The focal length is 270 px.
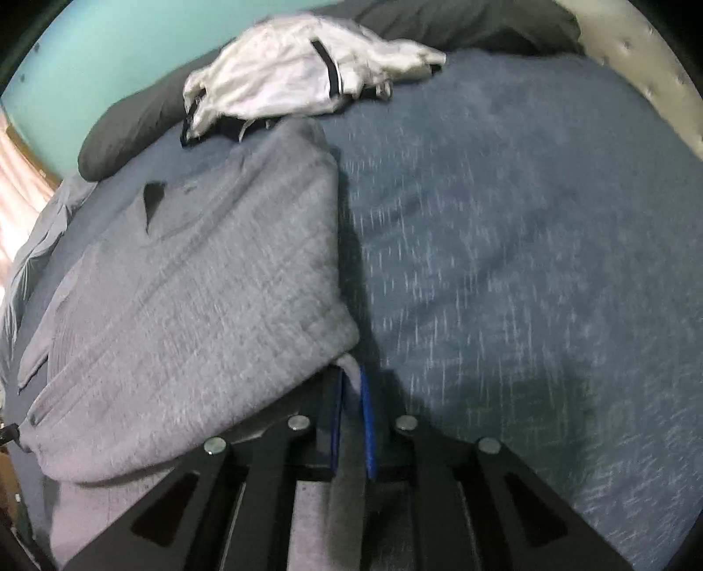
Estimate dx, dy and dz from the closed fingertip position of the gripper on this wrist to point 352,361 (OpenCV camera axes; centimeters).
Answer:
(0.0, -0.9, -0.9)

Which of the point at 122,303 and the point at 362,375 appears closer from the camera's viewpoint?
the point at 362,375

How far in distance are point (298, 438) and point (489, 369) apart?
3.77 inches

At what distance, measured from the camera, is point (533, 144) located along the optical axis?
18.7 cm

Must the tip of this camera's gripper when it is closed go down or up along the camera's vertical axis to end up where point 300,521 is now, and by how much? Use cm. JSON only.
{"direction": "down", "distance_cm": 7.0}

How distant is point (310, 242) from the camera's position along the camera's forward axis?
0.488ft

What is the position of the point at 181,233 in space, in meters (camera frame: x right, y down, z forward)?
(-0.168, -0.067, 0.226)

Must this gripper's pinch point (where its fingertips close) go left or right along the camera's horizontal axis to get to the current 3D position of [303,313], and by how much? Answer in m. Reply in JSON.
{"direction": "left", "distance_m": 0.023}

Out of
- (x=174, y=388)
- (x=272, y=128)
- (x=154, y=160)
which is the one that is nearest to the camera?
(x=174, y=388)

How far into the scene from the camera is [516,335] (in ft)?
0.394

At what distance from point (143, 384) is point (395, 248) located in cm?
19.8

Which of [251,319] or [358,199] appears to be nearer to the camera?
[251,319]

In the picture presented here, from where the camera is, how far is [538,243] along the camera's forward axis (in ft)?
0.455

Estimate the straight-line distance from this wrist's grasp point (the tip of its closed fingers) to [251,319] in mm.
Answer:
60

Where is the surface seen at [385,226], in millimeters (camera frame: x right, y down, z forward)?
(24, -49, 174)

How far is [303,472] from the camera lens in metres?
0.065

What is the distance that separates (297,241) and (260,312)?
0.150 ft

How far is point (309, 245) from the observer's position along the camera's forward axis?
0.486ft

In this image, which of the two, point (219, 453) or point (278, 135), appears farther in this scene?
point (278, 135)

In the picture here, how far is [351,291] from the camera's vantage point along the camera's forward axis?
0.519 feet

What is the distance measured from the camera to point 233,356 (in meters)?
0.130

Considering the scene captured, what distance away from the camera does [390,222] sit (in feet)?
0.573

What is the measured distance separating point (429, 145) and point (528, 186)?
0.099 metres

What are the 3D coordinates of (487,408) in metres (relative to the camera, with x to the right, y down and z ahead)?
(0.065, 0.051, 0.109)

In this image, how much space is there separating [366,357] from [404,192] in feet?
0.407

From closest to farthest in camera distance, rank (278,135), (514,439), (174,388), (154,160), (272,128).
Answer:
(514,439) < (174,388) < (278,135) < (272,128) < (154,160)
